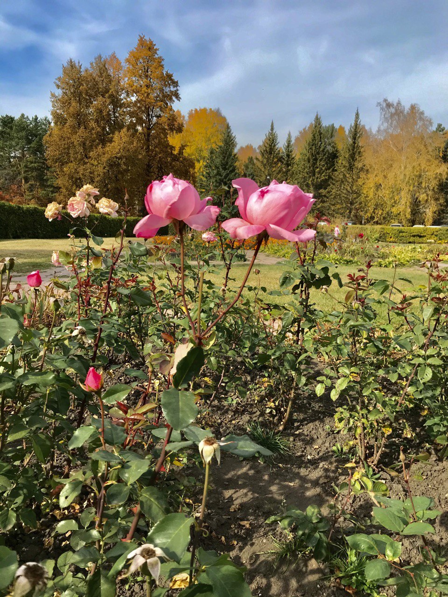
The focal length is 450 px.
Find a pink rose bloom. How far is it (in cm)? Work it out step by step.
Position in the image: (270, 211)
Edge pixels: (238, 207), (307, 213)
Span in pixels = sqrt((307 - 238)**2 + (213 - 207)**2) = 69 px
True span ~ 9.8 cm
Distance from the camera = focal length * true span / span in pixels = 450 * 9.8 / 69 = 63.9 cm
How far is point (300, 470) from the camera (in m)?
1.254
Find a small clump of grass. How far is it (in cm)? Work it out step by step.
Position in the image: (269, 439)
Edge pixels: (248, 427), (290, 451)
Span in pixels = sqrt((290 - 248)**2 + (451 - 427)**2) = 48 px
True span ~ 14.4 cm
Distance from the camera = focal length * true span / span in pixels = 450 * 14.4 / 48 = 135.0 cm
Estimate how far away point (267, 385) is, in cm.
151.8
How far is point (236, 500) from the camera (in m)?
1.131
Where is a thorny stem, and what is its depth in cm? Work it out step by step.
Position in the image: (105, 309)
Edge pixels: (78, 428), (125, 197)
Span in pixels = sqrt((125 - 78)**2 + (428 - 197)**2) = 236 px
True span ~ 53.4 cm
Distance from the camera = focal length * true span / span in pixels = 450 * 53.4 / 236 = 101.8 cm
